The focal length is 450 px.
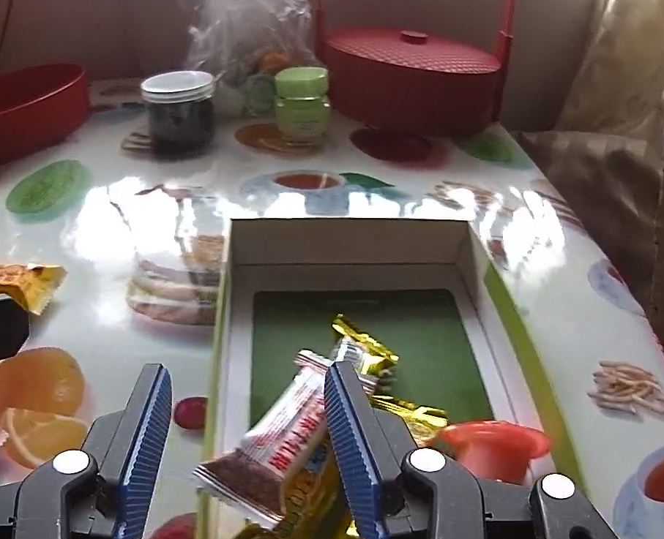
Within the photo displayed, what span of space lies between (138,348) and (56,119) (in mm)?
325

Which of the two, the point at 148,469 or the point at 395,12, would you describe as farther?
the point at 395,12

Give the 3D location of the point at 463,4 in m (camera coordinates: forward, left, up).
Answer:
(0.573, -0.214, 0.387)

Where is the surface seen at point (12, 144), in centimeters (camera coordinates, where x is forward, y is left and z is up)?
(36.1, 32.1, 13.0)

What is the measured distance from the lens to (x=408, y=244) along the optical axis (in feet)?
0.907

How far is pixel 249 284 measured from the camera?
0.853ft

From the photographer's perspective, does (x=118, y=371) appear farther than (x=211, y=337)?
No

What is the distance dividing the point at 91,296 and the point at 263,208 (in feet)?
0.458

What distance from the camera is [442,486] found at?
71 millimetres

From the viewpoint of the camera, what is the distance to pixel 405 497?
72 millimetres

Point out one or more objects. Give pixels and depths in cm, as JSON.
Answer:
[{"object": "plain brown wall panel", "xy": [114, 17], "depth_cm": 53.1}]

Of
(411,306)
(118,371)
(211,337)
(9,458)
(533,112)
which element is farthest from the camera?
(533,112)

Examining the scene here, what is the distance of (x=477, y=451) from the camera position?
0.163 meters

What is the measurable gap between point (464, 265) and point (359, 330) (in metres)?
0.084

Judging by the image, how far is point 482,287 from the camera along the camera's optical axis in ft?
0.827

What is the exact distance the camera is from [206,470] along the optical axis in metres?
0.139

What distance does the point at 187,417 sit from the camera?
0.196 meters

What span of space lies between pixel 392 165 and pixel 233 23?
0.753 ft
